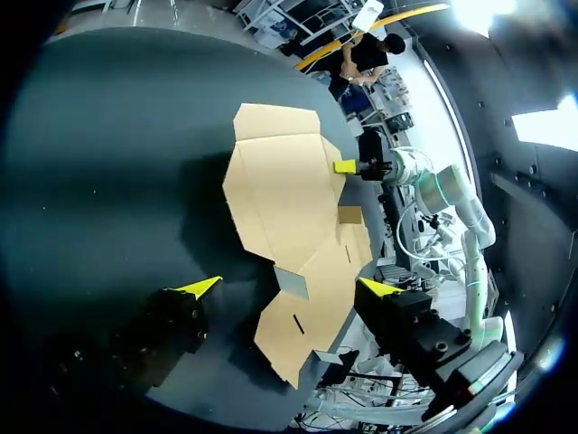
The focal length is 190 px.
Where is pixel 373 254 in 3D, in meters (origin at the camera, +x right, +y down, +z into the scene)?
(0.261, 0.133, 0.551)

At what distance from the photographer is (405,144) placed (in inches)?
146.98

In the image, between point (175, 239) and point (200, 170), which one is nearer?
point (175, 239)

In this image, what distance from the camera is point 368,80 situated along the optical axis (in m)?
1.296

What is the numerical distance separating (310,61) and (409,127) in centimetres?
369.4

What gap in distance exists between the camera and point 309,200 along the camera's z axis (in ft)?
0.913

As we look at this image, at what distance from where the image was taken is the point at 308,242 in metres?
0.279

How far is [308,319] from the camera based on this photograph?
0.253 metres

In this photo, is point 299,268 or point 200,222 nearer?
point 200,222

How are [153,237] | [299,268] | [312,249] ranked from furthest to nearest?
[312,249] → [299,268] → [153,237]

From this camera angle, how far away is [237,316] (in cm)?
17.7

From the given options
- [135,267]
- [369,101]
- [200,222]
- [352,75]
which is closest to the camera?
[135,267]

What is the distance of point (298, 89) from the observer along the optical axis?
443 millimetres

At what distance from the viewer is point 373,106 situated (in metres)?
3.444

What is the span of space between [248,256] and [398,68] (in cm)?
535.1

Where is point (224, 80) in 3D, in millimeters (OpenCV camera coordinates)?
(-107, -213, 243)

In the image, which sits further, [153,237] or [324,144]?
[324,144]

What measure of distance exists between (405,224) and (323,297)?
145.1 cm

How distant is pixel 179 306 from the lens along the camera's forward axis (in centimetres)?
6.1

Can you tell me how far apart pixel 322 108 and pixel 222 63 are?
1.214 feet

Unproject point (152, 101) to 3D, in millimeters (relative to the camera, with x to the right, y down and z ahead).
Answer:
(-159, -127, 148)

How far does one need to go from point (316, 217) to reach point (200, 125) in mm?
212

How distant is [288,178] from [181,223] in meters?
0.138
